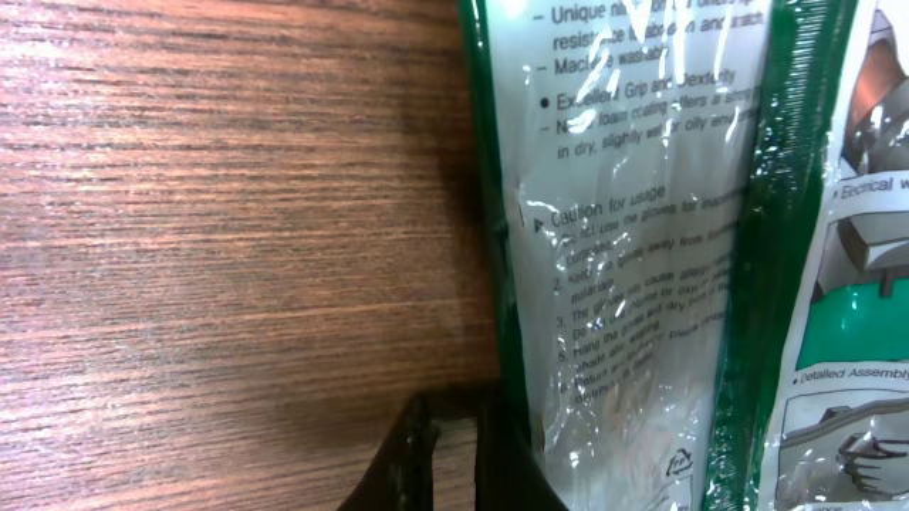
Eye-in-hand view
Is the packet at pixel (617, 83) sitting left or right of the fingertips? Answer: right
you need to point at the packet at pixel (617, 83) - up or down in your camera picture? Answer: up
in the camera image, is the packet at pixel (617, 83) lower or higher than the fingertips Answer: higher
